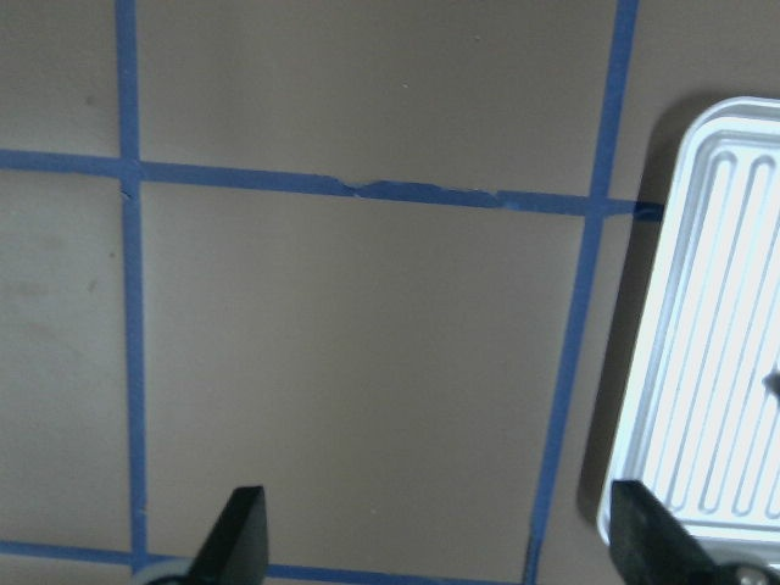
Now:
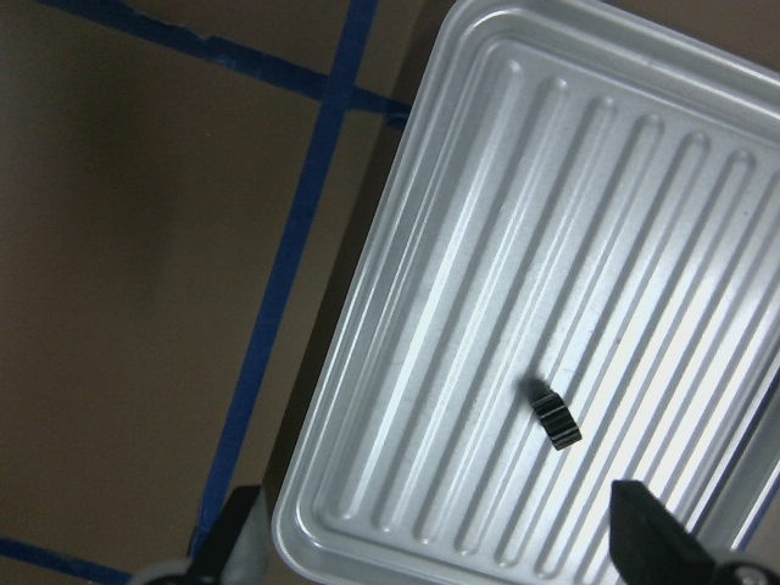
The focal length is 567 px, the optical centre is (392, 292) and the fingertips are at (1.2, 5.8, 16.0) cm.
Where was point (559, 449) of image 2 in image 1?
out of view
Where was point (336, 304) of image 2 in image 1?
[622, 359]
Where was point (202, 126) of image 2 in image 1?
[499, 255]
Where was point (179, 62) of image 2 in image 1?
[477, 215]
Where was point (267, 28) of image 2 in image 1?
[538, 175]
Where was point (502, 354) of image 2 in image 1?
[749, 362]
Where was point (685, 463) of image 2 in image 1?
out of view
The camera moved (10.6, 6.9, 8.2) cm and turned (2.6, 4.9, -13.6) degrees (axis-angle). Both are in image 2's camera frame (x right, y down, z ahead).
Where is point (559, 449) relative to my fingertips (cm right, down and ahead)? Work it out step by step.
In image 1: out of view, so can't triangulate
Estimated depth ≈ 23.0 cm
Right of the camera = (x - centre x) * depth / focal length = (559 - 392) * 23.0 / 567 = 6.8 cm
Down from the camera = (y - centre y) * depth / focal length = (449 - 292) * 23.0 / 567 = 6.4 cm
Offset = (right, down, depth) - fingertips = (6.8, 6.4, 23.0) - (1.2, 5.8, 16.0) = (5.6, 0.6, 7.0) cm
Between the fingers? no
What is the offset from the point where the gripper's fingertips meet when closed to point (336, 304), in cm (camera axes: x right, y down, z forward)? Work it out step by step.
In image 1: (622, 359)
Lens distortion: small
Corrected for the turn = (622, 359) rotated by (-2.6, -4.9, 13.6) degrees = (545, 428)
Parallax in x = 545 - 336 = 209 px
Pixels from centre = 545 - 392 = 153 px
Depth = (focal length * move right - pixels from centre * move ahead) / parallax = (567 * 10.6 - 153 * 8.2) / 209 = (6010.2 - 1254.6) / 209 = 4755.6 / 209 = 22.8 cm
Right of the camera = (x - centre x) * depth / focal length = (336 - 392) * 22.8 / 567 = -2.3 cm
Down from the camera = (y - centre y) * depth / focal length = (304 - 292) * 22.8 / 567 = 0.5 cm
Offset = (right, down, depth) - fingertips = (-2.3, 0.5, 22.8) - (1.2, 5.8, 16.0) = (-3.5, -5.3, 6.8) cm
Between the fingers? no
